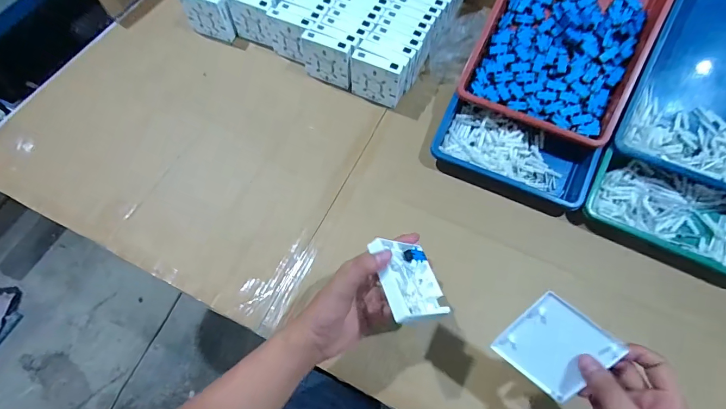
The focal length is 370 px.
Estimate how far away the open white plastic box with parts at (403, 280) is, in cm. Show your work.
Edges: (378, 237), (411, 320)
Real size: about 9.7 cm
Size in pixels = sqrt((411 - 378)^2 + (320 - 237)^2) = 89 px
Distance = focal length * real size / size in pixels = 370 * 9.7 / 89 = 40.3 cm
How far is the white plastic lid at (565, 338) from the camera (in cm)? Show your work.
Edges: (532, 304), (611, 367)
Real size: about 9.7 cm
Size in pixels = sqrt((611 - 532)^2 + (367 - 304)^2) = 101 px
Distance = focal length * real size / size in pixels = 370 * 9.7 / 101 = 35.5 cm
